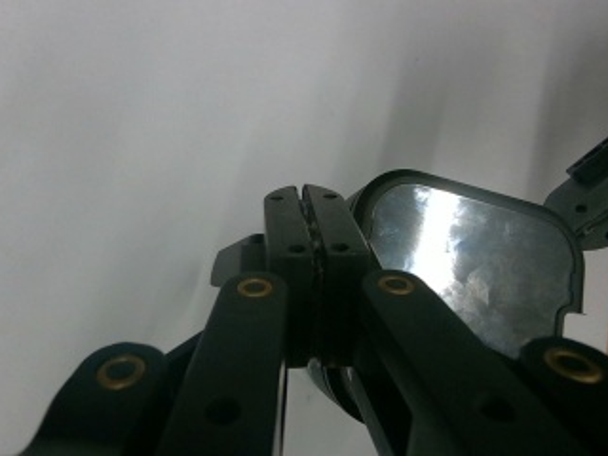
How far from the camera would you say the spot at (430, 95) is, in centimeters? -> About 24.1 cm.
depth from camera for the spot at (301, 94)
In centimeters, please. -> 21.9 cm, roughly.
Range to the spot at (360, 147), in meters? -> I'd estimate 0.223 m.
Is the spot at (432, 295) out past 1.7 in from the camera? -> Yes
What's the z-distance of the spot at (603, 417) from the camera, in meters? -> I'd estimate 0.054 m.
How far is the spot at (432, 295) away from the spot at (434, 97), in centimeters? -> Close to 19.4 cm.
